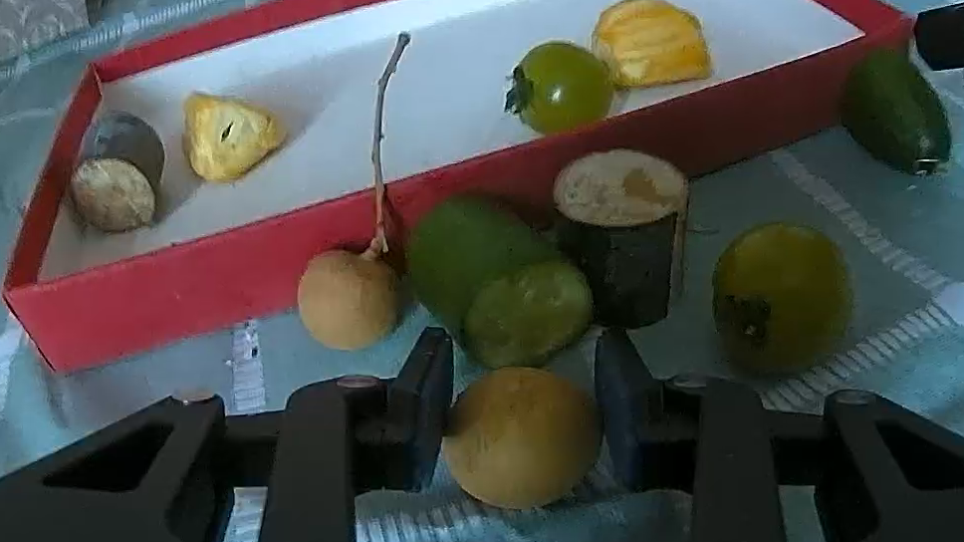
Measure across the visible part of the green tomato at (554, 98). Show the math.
Real size ≈ 3.4 cm
Opposite edges: (531, 128), (592, 52)
Size in pixels = sqrt((592 - 531)^2 + (128 - 52)^2) = 97 px
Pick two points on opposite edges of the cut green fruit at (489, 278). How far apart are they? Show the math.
Real size ≈ 4.8 cm
Opposite edges: (426, 215), (560, 349)
Size in pixels = sqrt((560 - 426)^2 + (349 - 215)^2) = 190 px
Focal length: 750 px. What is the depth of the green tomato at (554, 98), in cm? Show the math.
Depth = focal length * real size / size in pixels = 750 * 3.4 / 97 = 26.3 cm
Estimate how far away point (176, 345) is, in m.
0.20
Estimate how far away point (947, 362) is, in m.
0.16
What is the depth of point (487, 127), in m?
0.28
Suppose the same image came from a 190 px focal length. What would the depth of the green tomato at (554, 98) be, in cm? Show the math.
Depth = focal length * real size / size in pixels = 190 * 3.4 / 97 = 6.7 cm
